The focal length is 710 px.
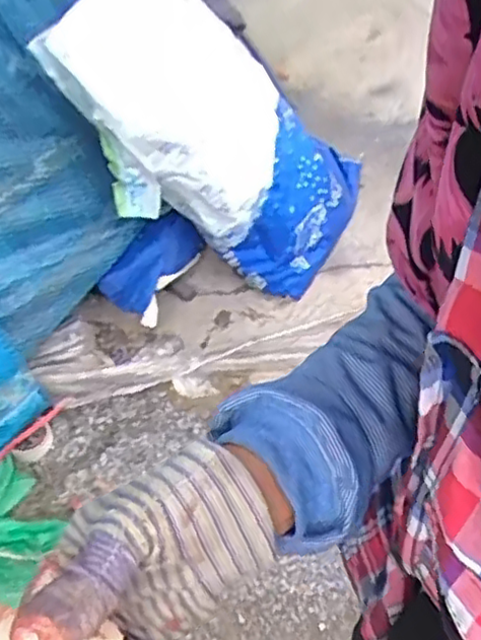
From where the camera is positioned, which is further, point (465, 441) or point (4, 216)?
point (4, 216)

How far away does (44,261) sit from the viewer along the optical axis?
1.312m

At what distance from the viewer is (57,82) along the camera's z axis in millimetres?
1275

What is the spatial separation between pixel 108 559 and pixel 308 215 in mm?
1233

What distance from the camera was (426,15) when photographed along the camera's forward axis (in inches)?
72.20

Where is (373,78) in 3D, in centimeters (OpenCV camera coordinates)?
(32.1, -57.7, 173.5)

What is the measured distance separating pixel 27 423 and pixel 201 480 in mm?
1060

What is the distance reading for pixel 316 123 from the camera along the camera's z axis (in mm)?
1601

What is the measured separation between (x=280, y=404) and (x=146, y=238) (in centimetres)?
116.4

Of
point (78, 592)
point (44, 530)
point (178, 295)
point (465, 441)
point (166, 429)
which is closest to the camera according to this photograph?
point (465, 441)

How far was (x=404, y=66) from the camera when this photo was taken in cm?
176.9

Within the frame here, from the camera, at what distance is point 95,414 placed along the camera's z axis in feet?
4.485

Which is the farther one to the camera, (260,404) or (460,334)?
(260,404)

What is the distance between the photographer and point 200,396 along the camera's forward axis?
1.409 meters

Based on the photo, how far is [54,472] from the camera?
1291 mm

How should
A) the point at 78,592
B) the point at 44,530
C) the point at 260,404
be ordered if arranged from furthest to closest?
the point at 44,530 > the point at 260,404 > the point at 78,592

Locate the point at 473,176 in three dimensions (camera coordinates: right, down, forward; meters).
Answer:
(0.085, -0.052, 0.261)

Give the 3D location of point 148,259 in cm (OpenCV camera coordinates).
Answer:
(-18.5, -12.2, 146.4)

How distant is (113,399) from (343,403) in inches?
42.54

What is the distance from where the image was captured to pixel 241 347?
1.454m

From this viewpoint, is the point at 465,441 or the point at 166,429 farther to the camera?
the point at 166,429

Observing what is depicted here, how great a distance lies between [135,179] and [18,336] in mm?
358

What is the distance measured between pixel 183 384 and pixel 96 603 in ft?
3.728
